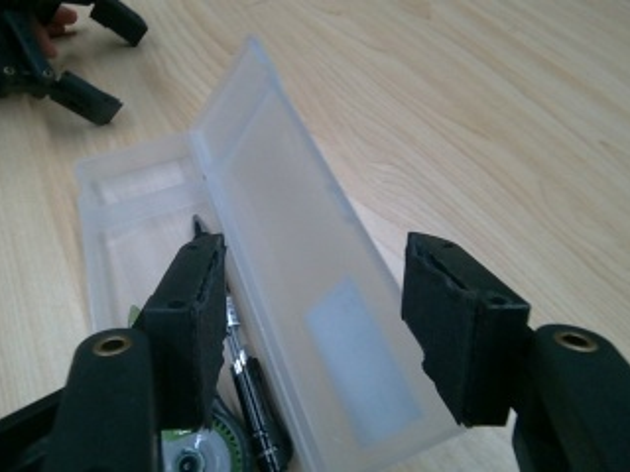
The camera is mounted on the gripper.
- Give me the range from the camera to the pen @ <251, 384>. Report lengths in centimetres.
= 19
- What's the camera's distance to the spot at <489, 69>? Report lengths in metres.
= 0.34
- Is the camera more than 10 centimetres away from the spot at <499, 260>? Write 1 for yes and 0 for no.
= 1
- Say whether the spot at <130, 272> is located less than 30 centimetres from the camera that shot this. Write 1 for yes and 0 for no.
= 1
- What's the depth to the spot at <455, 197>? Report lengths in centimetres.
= 27
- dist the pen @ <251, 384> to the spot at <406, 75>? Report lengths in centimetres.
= 25
